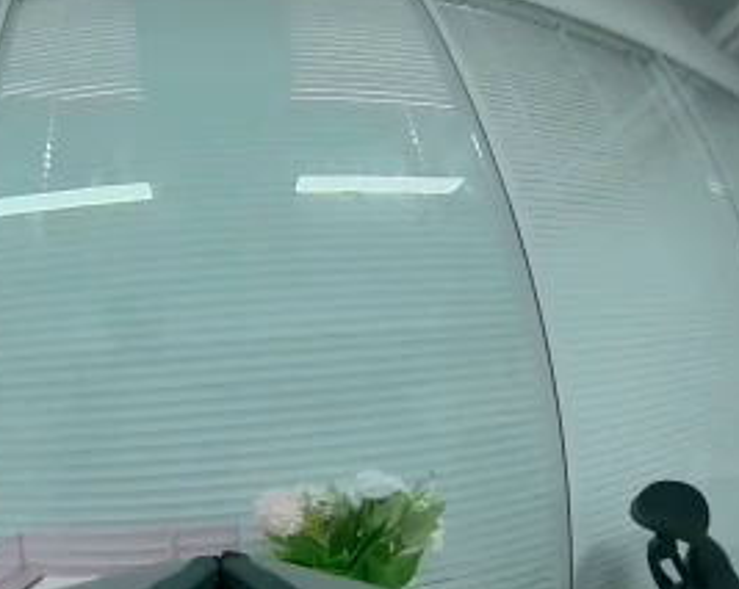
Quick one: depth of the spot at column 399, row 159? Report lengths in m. 0.867 m
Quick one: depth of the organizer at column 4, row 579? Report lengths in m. 0.309 m
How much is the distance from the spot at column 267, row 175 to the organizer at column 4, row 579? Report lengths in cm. 76.7 cm
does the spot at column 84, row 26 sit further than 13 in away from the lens yes
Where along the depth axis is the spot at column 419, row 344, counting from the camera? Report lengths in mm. 739 mm
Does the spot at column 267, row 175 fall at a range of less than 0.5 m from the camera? no
